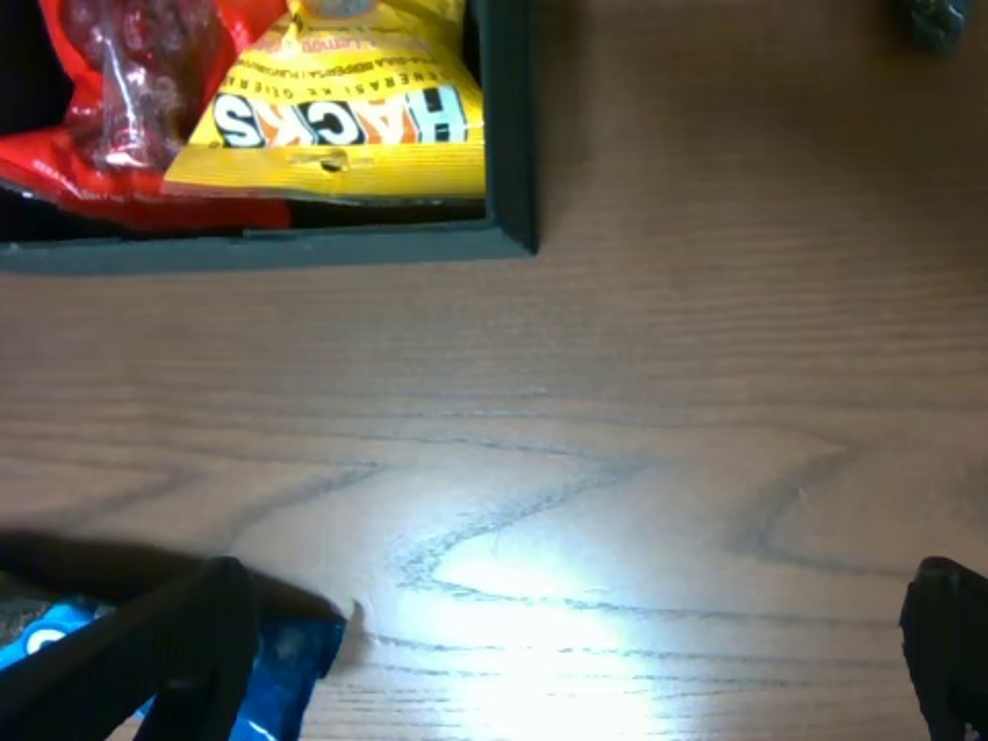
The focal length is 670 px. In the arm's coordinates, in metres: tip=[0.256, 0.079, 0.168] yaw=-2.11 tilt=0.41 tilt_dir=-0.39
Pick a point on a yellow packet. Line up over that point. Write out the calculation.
Yellow packet: at (342, 120)
Spot straight below the gripper: (607, 443)
Gap right in the picture ≈ -0.087 m
Gap up in the picture ≈ 0.114 m
Picture right, in the arm's axes = (cos(yaw), sin(yaw)) = (cos(-2.11), sin(-2.11)) = (-0.513, -0.858)
Picture up, in the arm's axes = (-sin(yaw), cos(yaw)) = (0.858, -0.513)
Move = gap right × picture right + gap up × picture up = -0.087 × (-0.513, -0.858) + 0.114 × (0.858, -0.513) = (0.142, 0.016) m
New position = tip + move = (0.256, 0.079) + (0.142, 0.016) = (0.398, 0.095) m
Length of the move = √(0.142² + 0.016²) = 0.143 m
Lined up already (within 0.02 m)? 0.143 ≥ 0.02, so no
